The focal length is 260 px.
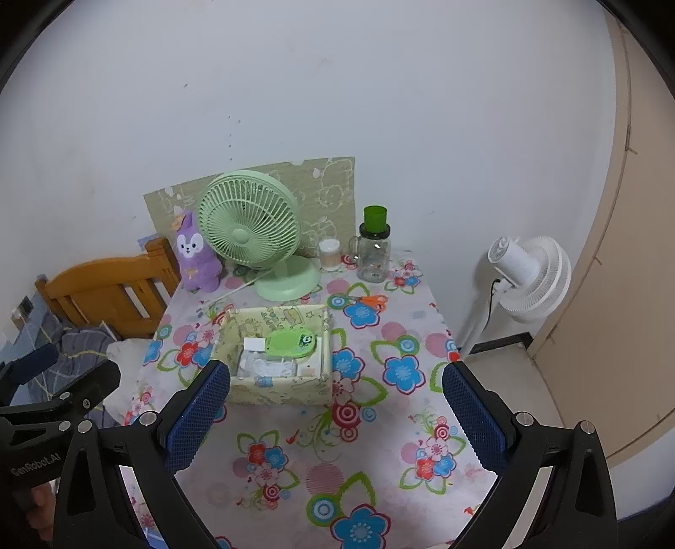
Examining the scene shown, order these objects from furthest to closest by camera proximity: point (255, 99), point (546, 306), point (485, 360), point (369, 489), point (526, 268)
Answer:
1. point (485, 360)
2. point (526, 268)
3. point (546, 306)
4. point (255, 99)
5. point (369, 489)

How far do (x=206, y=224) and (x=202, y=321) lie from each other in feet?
0.856

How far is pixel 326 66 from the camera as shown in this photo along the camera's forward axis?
420mm

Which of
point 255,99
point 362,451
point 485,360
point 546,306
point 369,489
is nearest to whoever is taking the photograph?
point 369,489

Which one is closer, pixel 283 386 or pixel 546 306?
pixel 283 386

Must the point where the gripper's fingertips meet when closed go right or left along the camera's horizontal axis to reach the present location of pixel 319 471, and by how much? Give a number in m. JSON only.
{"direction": "left", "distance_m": 0.027}

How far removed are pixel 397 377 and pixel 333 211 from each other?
0.453 m

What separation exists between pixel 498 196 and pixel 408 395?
26.09 inches

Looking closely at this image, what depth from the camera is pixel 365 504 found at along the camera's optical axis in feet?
0.943

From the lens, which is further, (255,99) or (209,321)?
(209,321)

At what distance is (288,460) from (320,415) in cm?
9.8

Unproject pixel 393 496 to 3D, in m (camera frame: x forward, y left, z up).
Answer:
(0.292, -0.088, -0.310)

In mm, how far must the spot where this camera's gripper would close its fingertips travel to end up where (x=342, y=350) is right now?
390

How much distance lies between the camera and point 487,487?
27.1 centimetres

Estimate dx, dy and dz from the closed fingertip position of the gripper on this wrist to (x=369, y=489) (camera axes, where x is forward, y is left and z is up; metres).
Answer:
(0.176, -0.051, -0.265)

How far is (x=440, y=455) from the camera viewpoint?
332mm

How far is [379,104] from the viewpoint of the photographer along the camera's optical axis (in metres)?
0.493

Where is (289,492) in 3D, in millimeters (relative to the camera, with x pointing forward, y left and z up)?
(306, 71, -312)

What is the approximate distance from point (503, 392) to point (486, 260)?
775 millimetres

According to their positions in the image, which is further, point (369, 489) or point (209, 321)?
point (209, 321)

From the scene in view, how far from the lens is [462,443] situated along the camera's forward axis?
34.1 centimetres

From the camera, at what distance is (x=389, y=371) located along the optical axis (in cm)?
46.6

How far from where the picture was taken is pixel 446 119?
1.693 ft

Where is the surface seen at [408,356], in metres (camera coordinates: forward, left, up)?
(0.488, -0.143, -0.133)

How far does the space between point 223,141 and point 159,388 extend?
1.937ft

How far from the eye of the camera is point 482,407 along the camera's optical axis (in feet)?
0.238

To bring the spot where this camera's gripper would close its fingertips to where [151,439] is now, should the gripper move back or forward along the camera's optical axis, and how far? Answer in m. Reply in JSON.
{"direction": "back", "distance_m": 0.076}
